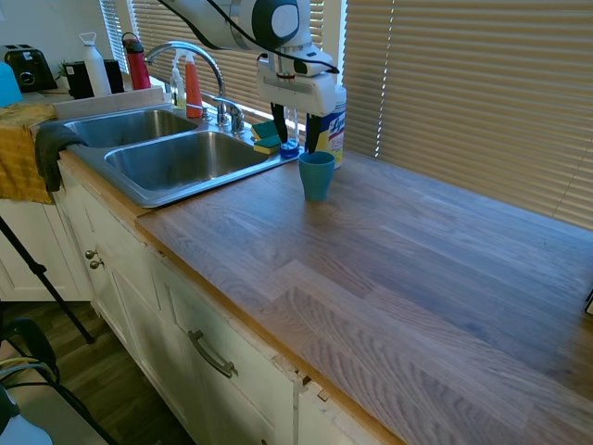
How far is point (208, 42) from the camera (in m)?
0.636
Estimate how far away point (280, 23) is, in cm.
57.3
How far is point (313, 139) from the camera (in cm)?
76.3
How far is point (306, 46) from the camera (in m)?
0.661
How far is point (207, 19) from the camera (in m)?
0.595
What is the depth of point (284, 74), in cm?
69.6
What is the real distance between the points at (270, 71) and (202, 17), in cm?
17.7
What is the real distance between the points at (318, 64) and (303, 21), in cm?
7.7
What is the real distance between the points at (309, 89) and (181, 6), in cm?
25.2
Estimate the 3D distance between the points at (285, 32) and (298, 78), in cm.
9.7
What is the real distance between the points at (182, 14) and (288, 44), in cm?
18.4
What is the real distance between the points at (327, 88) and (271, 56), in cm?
12.3
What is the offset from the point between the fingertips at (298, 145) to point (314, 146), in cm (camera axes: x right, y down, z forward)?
3.3, 1.0, -3.7
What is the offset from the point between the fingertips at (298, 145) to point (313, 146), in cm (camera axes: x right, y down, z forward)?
3.1, 1.0, -4.0
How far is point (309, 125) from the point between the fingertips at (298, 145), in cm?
8.1
